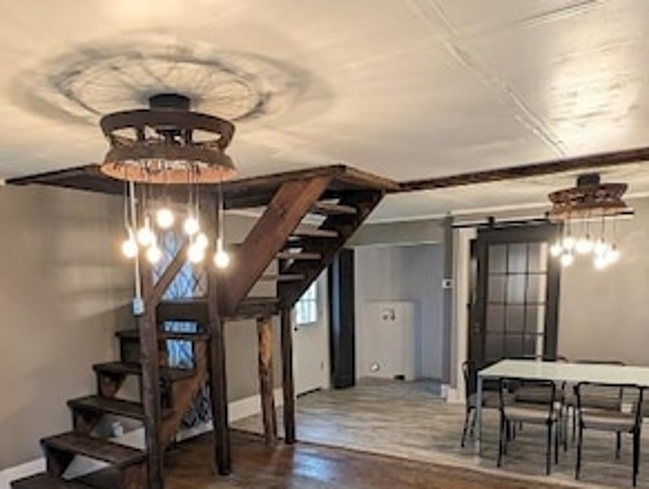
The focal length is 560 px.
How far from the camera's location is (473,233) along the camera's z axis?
22.8 ft

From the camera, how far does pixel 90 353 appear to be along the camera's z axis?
4.55m

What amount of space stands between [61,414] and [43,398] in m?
0.21

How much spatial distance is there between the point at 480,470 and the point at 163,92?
3.69 metres

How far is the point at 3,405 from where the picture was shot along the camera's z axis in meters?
3.86

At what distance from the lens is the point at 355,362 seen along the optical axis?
8300 millimetres

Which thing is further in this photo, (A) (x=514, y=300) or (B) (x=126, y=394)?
(A) (x=514, y=300)

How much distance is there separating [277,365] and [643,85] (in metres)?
4.98

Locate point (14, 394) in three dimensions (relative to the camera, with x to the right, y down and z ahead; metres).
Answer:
(-2.38, 1.15, 3.94)

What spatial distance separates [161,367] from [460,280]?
3964 mm

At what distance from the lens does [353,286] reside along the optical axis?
840 cm

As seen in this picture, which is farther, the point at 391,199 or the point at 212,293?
the point at 391,199

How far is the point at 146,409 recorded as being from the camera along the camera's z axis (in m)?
3.78

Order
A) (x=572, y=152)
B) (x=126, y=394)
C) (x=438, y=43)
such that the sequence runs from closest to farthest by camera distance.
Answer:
(x=438, y=43) < (x=572, y=152) < (x=126, y=394)

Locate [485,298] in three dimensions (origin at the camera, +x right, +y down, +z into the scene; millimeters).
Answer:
(1904, 725, 6878)

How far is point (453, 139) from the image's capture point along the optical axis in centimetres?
338

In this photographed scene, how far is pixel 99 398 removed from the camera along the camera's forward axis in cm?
436

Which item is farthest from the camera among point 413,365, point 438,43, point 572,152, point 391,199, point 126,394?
point 413,365

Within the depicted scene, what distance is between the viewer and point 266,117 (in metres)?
2.73

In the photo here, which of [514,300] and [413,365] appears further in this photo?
[413,365]

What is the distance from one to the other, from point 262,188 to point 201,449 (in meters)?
2.51

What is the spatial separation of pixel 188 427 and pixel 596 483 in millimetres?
3664

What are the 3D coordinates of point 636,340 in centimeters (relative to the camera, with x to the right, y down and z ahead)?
(330, 110, 611)
